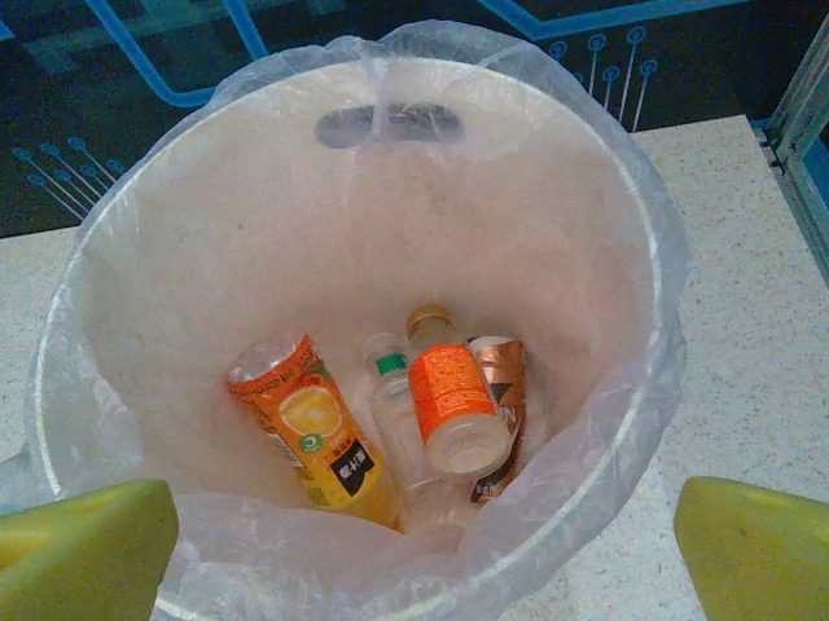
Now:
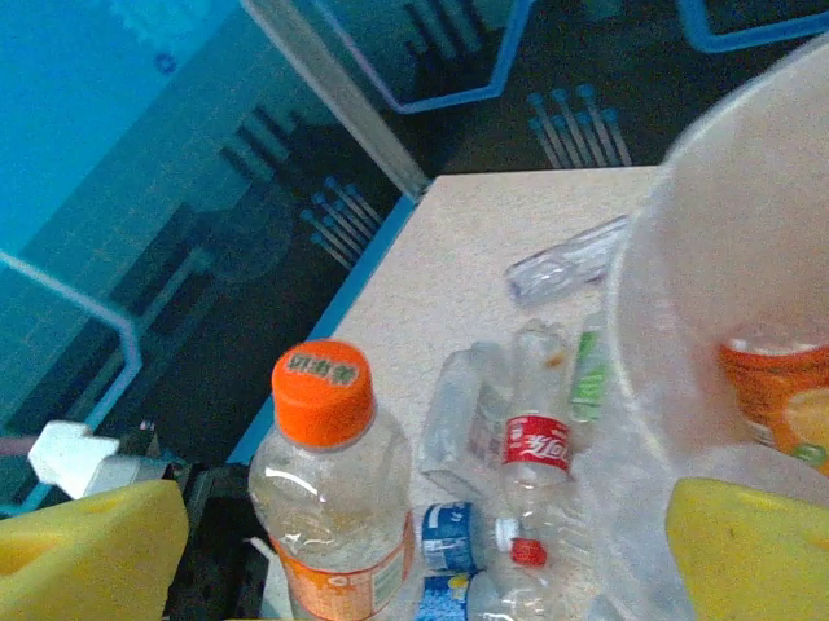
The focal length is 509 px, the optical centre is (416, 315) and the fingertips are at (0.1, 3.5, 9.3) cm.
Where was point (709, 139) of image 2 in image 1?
[115, 218]
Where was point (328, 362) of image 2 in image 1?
out of view
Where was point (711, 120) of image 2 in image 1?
[109, 203]
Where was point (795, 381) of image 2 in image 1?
[276, 393]
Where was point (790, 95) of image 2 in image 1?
[172, 176]
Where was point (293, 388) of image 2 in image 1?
out of view
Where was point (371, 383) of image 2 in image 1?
out of view
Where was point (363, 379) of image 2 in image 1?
out of view
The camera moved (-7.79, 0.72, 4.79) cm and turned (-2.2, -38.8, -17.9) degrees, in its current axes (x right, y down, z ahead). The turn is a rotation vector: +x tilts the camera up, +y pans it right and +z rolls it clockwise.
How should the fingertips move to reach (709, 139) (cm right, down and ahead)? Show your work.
Match in image 1: (115, 218)
Lens distortion: small
With the camera's turn undone = (115, 218) rotated by (2.2, 38.8, 17.9) degrees = (525, 182)
Disparity in x = 525 − 709 = -184 px
Pixels from centre = 525 − 416 = 109 px
Depth = (focal length × move right − pixels from centre × move ahead) / disparity = (509 × (-7.79) − 109 × 4.79) / (-184) = (-3965.11 − 522.11) / (-184) = -4487.22 / (-184) = 24.4 cm
Right of the camera ≈ 14.2 cm
Down from the camera ≈ -8.6 cm
Offset = (right, down, depth) − fingertips = (14.2, -8.6, 24.4) − (0.1, 3.5, 9.3) = (14.1, -12.1, 15.1) cm
Between the fingers? no
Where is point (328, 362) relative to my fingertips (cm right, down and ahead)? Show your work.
Match in image 1: out of view, so can't triangulate
Estimated depth ≈ 15.7 cm
Right of the camera = (x − centre x) × depth / focal length = (328 − 416) × 15.7 / 509 = -2.7 cm
Down from the camera = (y − centre y) × depth / focal length = (362 − 315) × 15.7 / 509 = 1.4 cm
Offset = (right, down, depth) − fingertips = (-2.7, 1.4, 15.7) − (0.1, 3.5, 9.3) = (-2.8, -2.1, 6.4) cm
Between the fingers? no
